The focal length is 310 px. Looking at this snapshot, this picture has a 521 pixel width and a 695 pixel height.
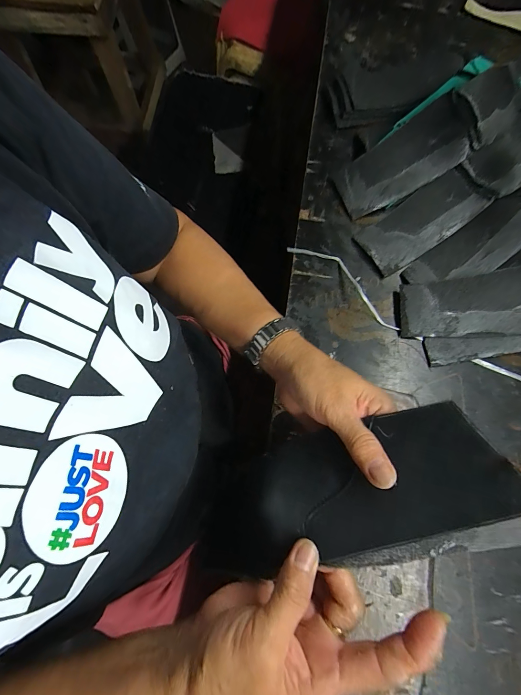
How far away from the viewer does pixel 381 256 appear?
38.7 cm

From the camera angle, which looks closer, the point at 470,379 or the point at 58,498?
the point at 58,498

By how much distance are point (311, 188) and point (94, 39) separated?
3.873ft

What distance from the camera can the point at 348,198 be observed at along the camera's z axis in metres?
0.413

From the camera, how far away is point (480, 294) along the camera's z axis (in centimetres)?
35.0

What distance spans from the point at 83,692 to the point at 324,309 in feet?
1.230

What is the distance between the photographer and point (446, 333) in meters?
0.356

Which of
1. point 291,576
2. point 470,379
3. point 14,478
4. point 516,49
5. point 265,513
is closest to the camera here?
point 14,478

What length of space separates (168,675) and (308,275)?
372mm

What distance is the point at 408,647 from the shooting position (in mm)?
173

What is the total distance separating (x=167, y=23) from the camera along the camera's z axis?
1.781 metres

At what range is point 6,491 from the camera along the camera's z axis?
157mm

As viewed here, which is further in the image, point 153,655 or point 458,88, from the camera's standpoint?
point 458,88

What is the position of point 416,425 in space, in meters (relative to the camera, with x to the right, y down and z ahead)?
(0.107, 0.053, 0.212)

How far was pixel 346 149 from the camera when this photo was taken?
0.443 meters

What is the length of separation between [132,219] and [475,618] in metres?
0.476

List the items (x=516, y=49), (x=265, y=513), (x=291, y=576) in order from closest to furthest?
(x=291, y=576)
(x=265, y=513)
(x=516, y=49)

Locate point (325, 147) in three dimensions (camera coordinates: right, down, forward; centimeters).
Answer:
(9.4, -28.8, 44.6)

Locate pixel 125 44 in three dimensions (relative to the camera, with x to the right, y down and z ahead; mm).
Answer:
(-612, -1377, 1402)

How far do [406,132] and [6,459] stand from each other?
0.505 meters

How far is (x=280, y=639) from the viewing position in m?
0.175

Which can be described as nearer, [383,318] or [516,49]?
[383,318]

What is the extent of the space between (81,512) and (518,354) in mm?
445
